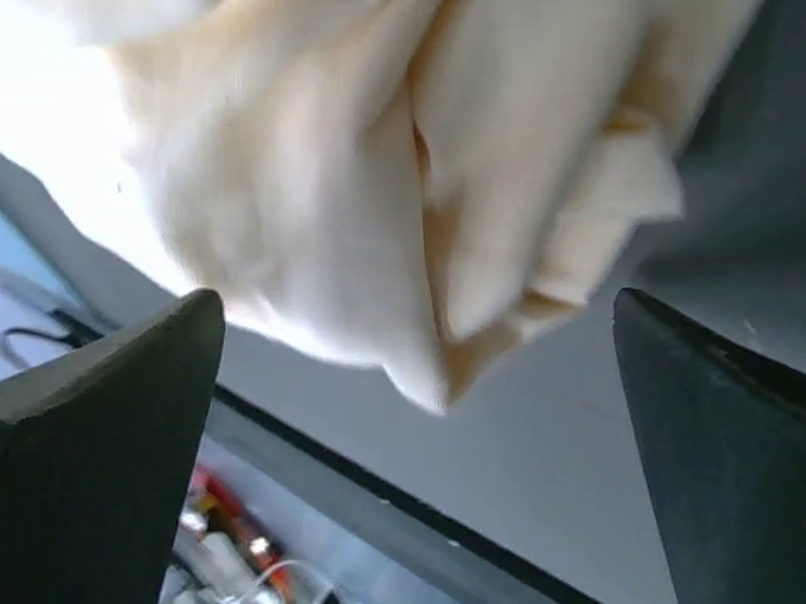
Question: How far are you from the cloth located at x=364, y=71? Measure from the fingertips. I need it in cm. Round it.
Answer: 6 cm away.

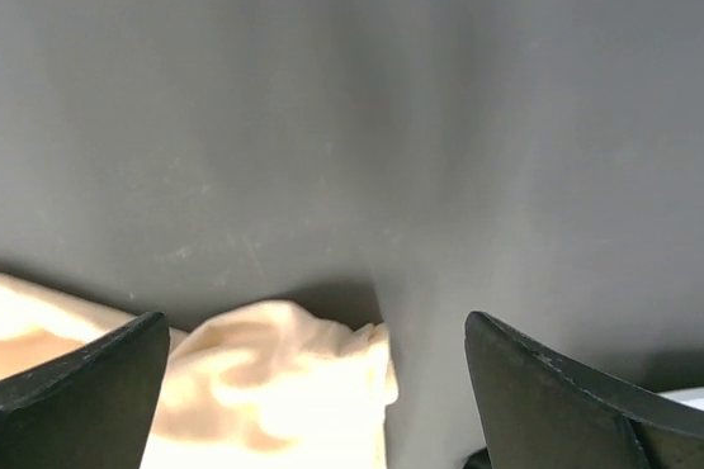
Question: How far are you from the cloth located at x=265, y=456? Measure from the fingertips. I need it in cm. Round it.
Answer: 13 cm away.

